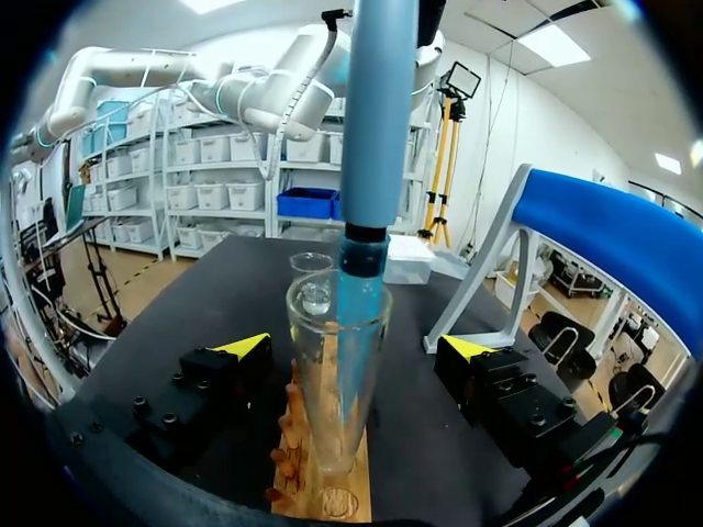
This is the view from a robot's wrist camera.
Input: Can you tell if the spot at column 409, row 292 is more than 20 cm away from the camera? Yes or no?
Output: Yes
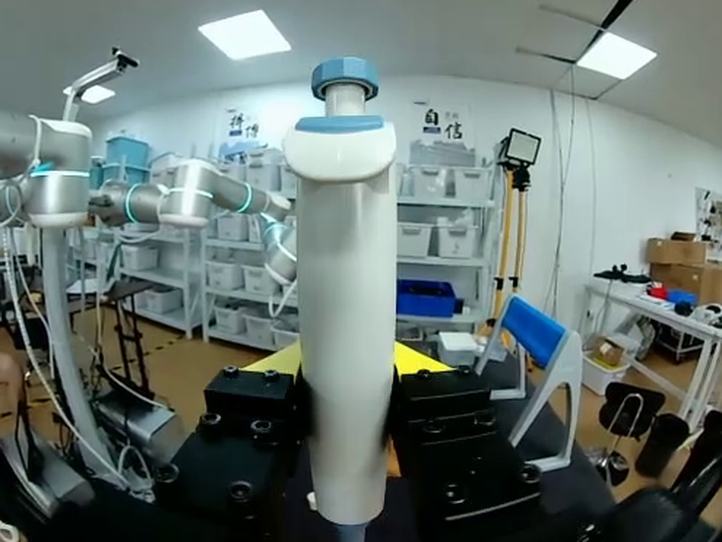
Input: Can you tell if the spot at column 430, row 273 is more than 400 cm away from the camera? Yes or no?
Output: No
